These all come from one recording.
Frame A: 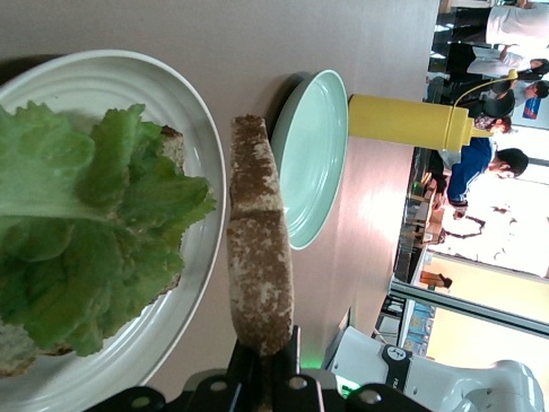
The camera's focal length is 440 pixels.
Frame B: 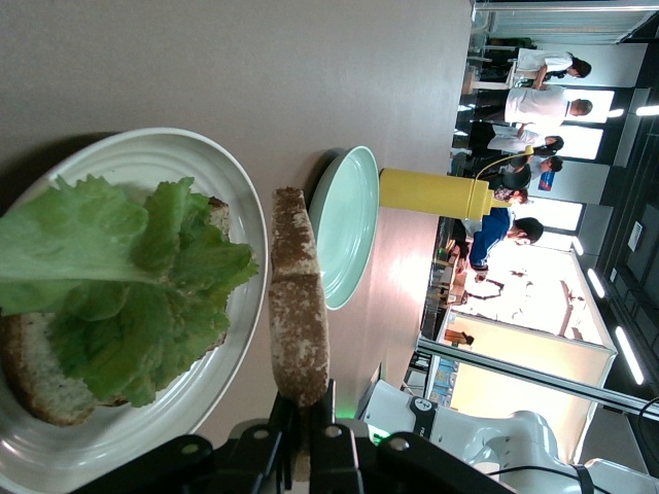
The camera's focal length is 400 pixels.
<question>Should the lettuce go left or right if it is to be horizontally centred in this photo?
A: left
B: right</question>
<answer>B</answer>
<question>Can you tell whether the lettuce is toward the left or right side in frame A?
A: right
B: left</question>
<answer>B</answer>
